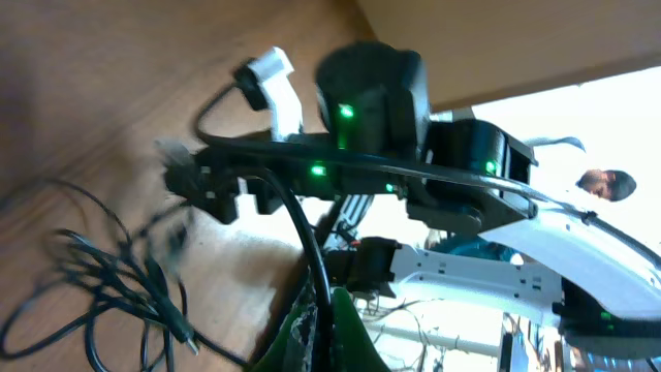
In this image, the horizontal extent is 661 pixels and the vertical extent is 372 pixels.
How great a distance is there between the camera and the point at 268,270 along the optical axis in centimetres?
51.6

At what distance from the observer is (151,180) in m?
0.41

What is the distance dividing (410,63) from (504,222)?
5.40 inches

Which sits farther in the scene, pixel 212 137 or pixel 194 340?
pixel 194 340

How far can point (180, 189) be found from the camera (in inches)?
11.43

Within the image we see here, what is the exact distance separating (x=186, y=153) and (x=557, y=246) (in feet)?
1.38

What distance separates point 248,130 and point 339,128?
1.053 feet

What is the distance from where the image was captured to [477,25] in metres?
0.71

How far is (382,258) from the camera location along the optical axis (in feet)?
1.54

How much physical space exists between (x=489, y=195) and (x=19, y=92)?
17.19 inches

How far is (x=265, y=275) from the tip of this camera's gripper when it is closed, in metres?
0.44

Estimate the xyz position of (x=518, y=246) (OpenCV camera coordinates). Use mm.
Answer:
(152, 48, 270)

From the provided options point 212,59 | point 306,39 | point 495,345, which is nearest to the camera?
point 212,59

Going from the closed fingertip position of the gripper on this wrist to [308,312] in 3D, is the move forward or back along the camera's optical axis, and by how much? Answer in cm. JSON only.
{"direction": "back", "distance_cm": 1.9}

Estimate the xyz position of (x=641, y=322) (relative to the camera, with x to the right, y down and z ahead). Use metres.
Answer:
(0.278, 0.122, 0.298)

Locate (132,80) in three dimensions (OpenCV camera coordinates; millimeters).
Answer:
(-241, -129, 403)

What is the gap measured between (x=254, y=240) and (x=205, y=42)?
0.30m

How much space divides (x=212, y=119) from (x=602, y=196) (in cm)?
297.1

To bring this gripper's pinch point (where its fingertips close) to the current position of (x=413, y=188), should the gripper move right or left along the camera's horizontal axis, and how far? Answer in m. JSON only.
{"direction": "right", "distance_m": 0.062}

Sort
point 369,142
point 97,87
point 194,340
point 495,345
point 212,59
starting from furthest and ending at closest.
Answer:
point 495,345 > point 212,59 > point 194,340 > point 97,87 > point 369,142

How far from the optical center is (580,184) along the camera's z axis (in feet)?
8.46

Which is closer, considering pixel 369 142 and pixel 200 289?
pixel 369 142

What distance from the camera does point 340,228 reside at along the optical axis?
60.6cm

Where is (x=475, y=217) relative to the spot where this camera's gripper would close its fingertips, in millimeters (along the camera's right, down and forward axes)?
(103, -12, 142)

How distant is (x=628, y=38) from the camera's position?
0.61 m

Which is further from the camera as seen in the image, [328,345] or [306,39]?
[306,39]

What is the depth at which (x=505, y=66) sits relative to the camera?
744 millimetres
